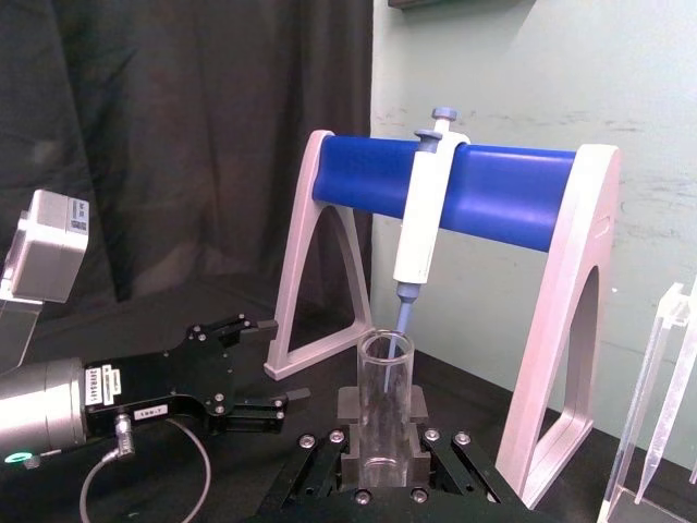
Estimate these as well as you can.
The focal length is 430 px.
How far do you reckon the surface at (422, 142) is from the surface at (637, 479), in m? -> 0.346 m.
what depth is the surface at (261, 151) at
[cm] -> 77.1 cm.
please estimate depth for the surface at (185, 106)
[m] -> 0.677 m.
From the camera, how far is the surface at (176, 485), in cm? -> 35.5 cm.
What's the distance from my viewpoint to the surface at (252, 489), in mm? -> 353 mm.
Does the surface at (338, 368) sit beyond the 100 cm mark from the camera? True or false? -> False.
